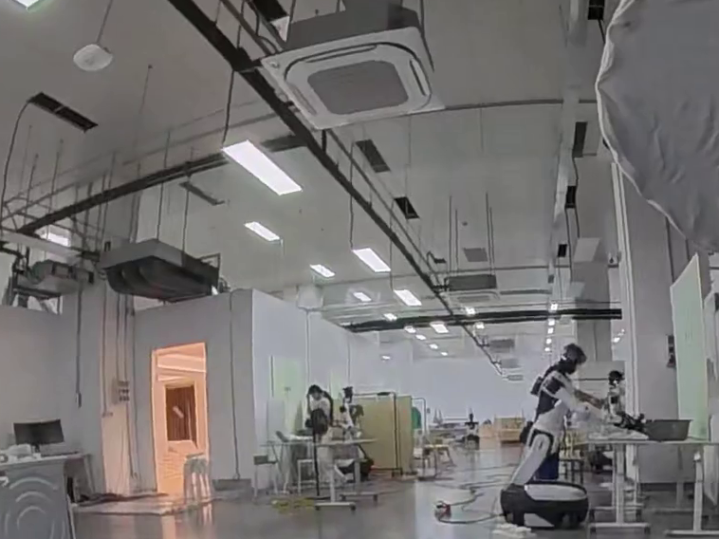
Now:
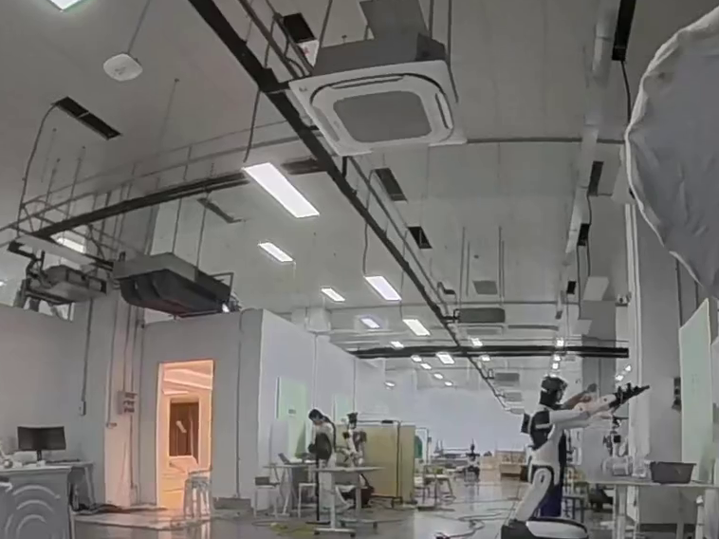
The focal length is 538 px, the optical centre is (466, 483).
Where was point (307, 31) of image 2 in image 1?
[278, 8]
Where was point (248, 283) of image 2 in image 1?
[235, 263]
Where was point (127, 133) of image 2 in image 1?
[104, 123]
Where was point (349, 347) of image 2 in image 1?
[342, 322]
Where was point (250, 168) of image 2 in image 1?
[230, 148]
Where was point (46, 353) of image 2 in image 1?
[37, 348]
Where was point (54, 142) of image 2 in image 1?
[31, 139]
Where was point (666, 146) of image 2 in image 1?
[636, 94]
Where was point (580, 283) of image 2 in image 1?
[570, 245]
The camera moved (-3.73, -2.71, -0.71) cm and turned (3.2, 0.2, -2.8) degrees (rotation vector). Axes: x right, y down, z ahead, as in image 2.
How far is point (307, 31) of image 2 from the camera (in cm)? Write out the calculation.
Match in image 1: (278, 8)
Lens distortion: too large to triangulate
Estimated depth ≈ 400.2 cm
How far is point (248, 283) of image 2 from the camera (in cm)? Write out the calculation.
Match in image 1: (235, 263)
Lens distortion: too large to triangulate
Estimated depth ≈ 776.8 cm
